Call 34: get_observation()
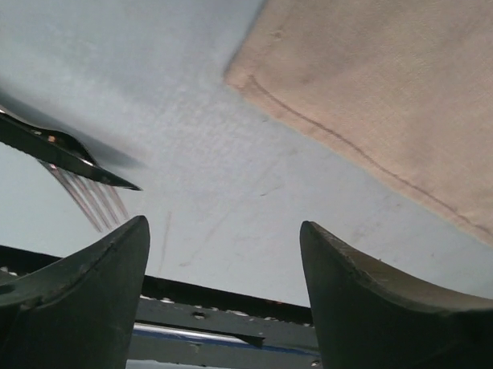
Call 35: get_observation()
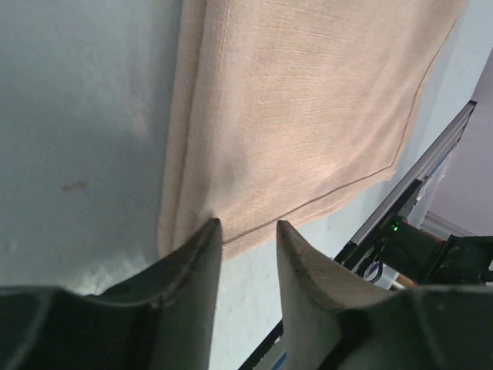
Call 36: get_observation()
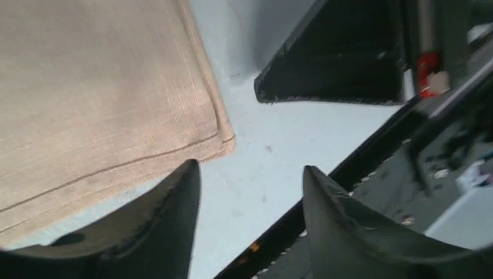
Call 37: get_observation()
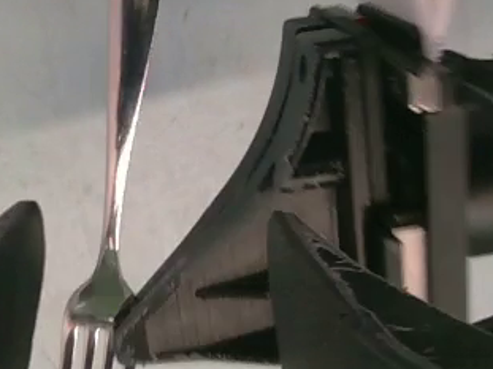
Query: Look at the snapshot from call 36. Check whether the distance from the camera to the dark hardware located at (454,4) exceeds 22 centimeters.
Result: no
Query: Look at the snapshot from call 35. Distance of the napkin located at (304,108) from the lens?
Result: 16.1 centimeters
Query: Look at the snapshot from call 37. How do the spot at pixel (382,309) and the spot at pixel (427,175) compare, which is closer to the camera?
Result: the spot at pixel (382,309)
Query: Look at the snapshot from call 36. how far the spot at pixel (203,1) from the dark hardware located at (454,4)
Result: 11.9 centimeters
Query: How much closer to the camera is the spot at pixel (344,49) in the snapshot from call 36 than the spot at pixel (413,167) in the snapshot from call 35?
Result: 28.5 centimeters
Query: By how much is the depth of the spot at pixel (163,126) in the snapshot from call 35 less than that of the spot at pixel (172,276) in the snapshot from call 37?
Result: 10.5 centimeters
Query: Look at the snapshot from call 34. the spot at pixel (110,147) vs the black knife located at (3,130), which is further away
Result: the spot at pixel (110,147)
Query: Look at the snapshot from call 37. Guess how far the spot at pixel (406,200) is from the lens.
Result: 19.2 centimeters
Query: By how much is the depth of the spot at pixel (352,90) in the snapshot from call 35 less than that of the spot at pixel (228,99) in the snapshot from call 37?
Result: 15.0 centimeters
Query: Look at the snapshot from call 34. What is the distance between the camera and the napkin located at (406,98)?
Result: 19.3 centimeters
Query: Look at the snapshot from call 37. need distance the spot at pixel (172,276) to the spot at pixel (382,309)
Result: 12.5 centimeters
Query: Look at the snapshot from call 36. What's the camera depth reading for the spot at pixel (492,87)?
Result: 31.2 centimeters
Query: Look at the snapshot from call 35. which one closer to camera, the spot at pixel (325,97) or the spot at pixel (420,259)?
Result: the spot at pixel (325,97)
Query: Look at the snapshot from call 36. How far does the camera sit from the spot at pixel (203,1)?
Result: 19.2 centimeters
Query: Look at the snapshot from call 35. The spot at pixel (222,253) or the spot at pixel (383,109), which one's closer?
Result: the spot at pixel (222,253)
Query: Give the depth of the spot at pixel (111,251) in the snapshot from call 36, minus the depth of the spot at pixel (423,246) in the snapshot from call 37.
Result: -12.3 centimeters
